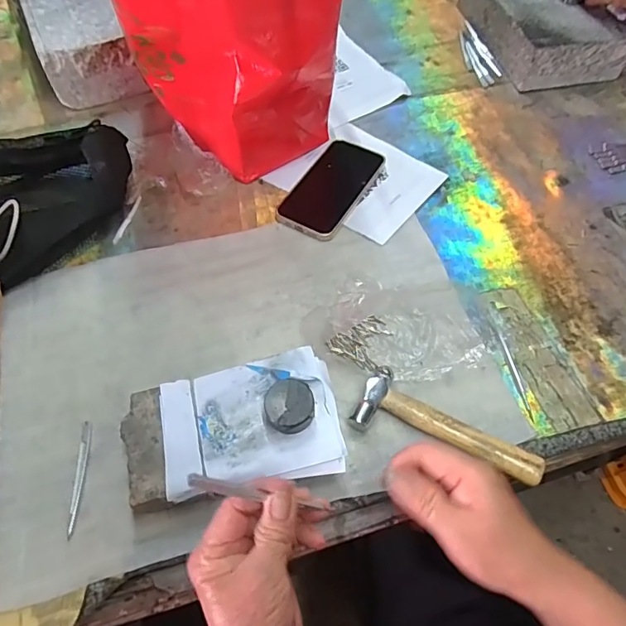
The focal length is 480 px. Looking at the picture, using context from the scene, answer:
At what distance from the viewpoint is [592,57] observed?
0.64m

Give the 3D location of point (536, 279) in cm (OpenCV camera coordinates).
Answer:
(23.5, -3.5, 50.4)

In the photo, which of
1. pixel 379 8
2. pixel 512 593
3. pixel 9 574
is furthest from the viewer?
pixel 379 8

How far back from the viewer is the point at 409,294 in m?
0.48

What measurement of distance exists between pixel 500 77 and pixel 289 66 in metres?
0.36

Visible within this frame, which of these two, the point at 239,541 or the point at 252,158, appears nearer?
the point at 239,541

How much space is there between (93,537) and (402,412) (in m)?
0.27

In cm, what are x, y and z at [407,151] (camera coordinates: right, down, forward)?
(11.7, -19.9, 59.4)

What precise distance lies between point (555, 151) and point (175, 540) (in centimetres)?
59.6

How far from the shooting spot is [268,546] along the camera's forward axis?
28.1 cm

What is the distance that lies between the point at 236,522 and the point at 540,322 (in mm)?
352

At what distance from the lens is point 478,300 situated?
485 millimetres

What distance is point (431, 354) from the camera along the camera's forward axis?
0.45m

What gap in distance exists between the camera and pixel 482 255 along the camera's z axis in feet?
1.70

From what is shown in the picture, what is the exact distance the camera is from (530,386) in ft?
1.45

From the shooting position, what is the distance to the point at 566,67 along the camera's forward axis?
2.100 ft

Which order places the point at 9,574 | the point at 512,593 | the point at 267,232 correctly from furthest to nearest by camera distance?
the point at 267,232 > the point at 9,574 > the point at 512,593

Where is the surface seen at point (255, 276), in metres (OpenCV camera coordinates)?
(-0.059, -0.037, 0.492)

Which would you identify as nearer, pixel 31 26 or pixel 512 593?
pixel 512 593

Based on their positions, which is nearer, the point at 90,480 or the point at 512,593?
the point at 512,593

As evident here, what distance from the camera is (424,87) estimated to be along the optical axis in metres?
0.65

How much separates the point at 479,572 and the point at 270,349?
25.2 cm

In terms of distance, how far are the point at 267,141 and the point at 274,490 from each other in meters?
0.40
